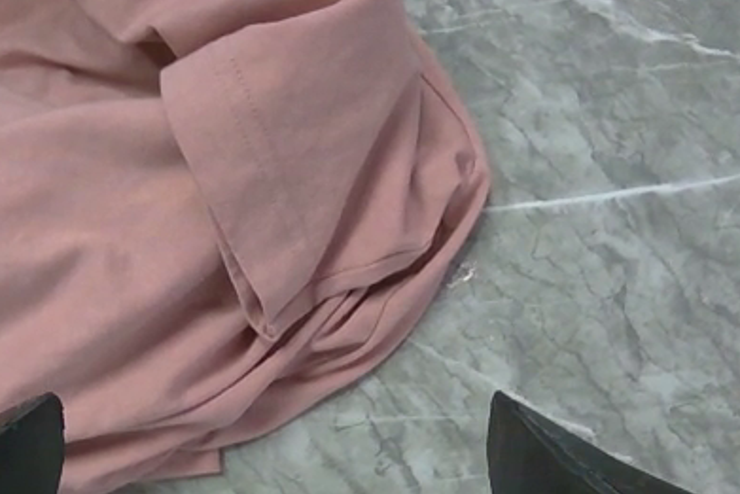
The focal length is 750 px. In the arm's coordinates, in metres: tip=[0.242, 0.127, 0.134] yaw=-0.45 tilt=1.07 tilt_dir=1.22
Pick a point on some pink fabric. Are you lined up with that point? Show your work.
Pink fabric: at (116, 142)
Where the gripper would land, going straight down: (350, 436)
Offset right in the image ~ -0.065 m
Offset up in the image ~ 0.090 m
Image right, in the arm's axes = (cos(yaw), sin(yaw)) = (cos(-0.45), sin(-0.45)) = (0.900, -0.435)
Image up, in the arm's axes = (-sin(yaw), cos(yaw)) = (0.435, 0.900)
Move = offset right * image right + offset up * image up = -0.065 * (0.900, -0.435) + 0.090 * (0.435, 0.900) = (-0.019, 0.109) m
Target = tip + move = (0.242, 0.127) + (-0.019, 0.109) = (0.223, 0.236) m
Length of the move = sqrt((-0.019)**2 + 0.109**2) = 0.111 m
Lined up (within 0.02 m)? 0.111 >= 0.02, so no
